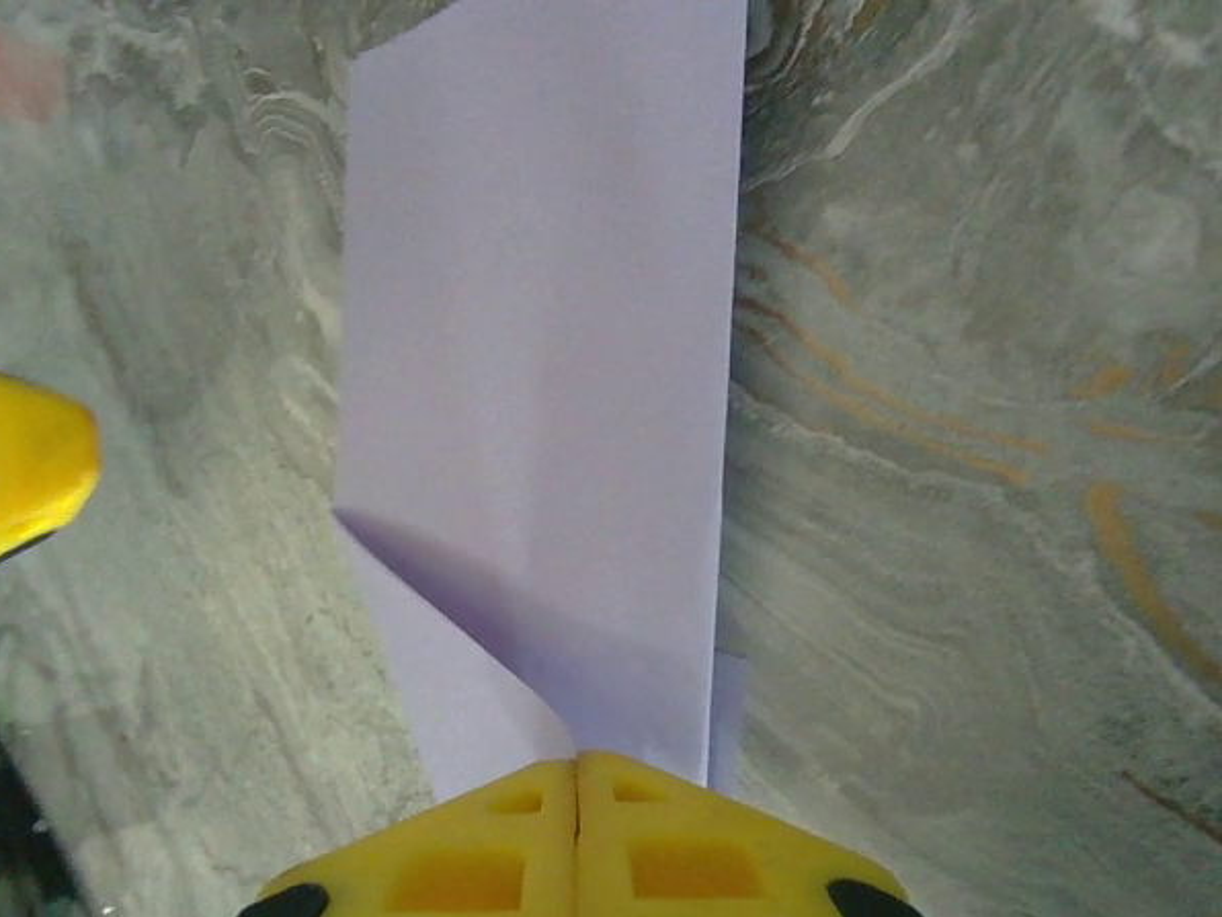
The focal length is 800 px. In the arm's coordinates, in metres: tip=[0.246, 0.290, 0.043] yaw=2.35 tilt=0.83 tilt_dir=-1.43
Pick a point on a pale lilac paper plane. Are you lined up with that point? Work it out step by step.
Pale lilac paper plane: pixel (546, 144)
Where the gripper would land if it went straight down: (699, 744)
Gap right in the image ≈ -0.023 m
Gap up in the image ≈ 0.092 m
Image right, in the arm's axes = (cos(yaw), sin(yaw)) = (cos(2.35), sin(2.35)) = (-0.703, 0.711)
Image up, in the arm's axes = (-sin(yaw), cos(yaw)) = (-0.711, -0.703)
Move = gap right * image right + gap up * image up = -0.023 * (-0.703, 0.711) + 0.092 * (-0.711, -0.703) = (-0.049, -0.081) m
Goal = tip + move = (0.246, 0.290) + (-0.049, -0.081) = (0.197, 0.209) m
Distance to move = sqrt((-0.049)^2 + (-0.081)^2) = 0.095 m
Lined up (within 0.02 m)? 0.095 >= 0.02, so no
